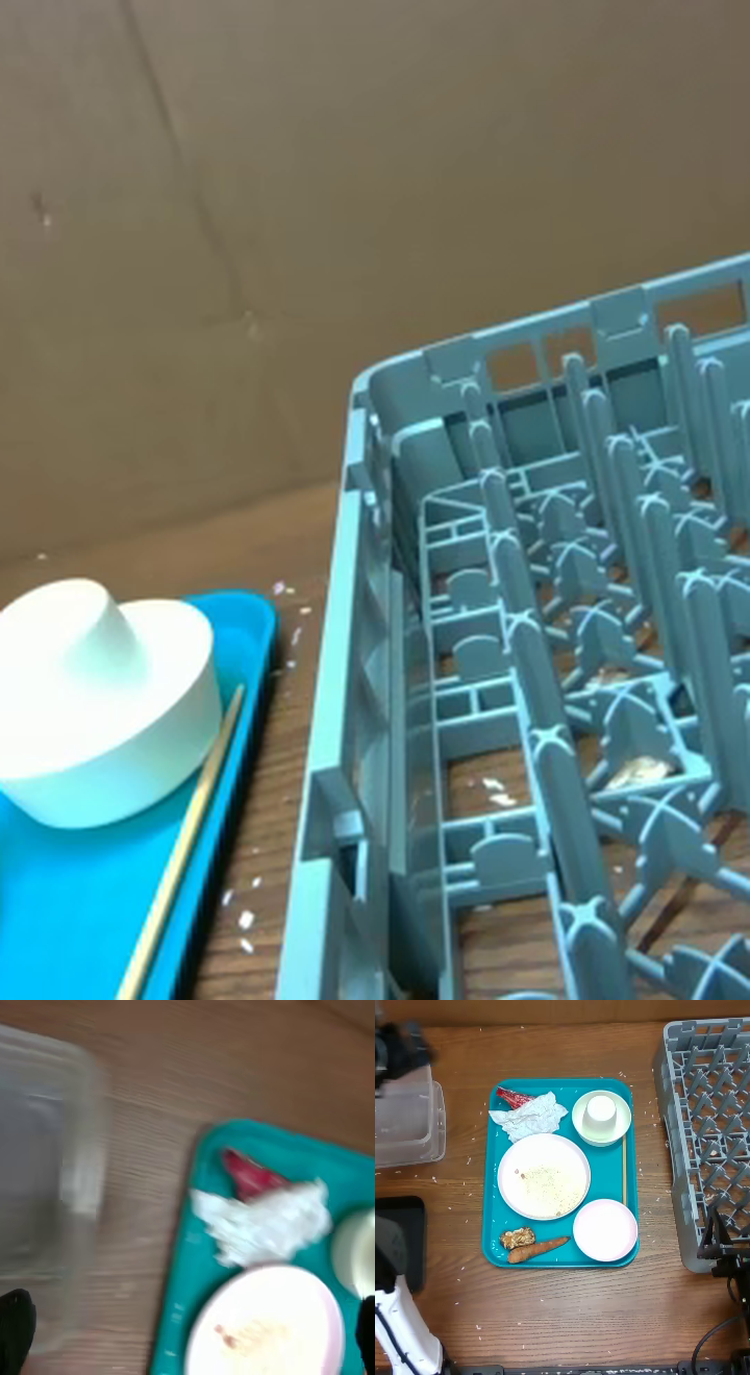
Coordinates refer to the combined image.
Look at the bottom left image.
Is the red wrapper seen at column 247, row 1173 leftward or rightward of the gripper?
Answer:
I'd say right.
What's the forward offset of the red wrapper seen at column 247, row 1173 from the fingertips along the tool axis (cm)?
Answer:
Approx. 22.7 cm.
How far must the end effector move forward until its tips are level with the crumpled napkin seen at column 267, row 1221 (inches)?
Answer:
About 8.5 in, forward only.
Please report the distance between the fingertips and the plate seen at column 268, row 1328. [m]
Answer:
Looks like 0.304 m.
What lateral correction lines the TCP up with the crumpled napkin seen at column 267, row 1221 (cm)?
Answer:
Roughly 7.0 cm to the right.
